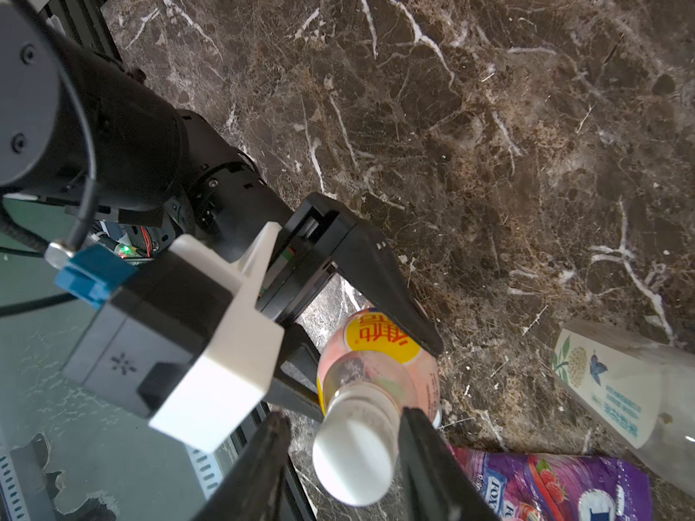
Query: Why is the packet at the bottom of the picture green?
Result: It isn't green; it's mostly purple.
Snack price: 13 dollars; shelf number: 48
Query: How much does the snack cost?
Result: 13 dollars
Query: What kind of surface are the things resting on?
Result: A dark brown marble-patterned surface with white veins
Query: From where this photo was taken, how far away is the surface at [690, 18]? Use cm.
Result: 24.8 centimeters.
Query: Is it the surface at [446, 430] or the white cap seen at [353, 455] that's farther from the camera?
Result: The surface at [446, 430].
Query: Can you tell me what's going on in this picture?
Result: A black robot arm with a gripper is holding a bottle over a brown marbled surface, with a purple packet and another container lying nearby.
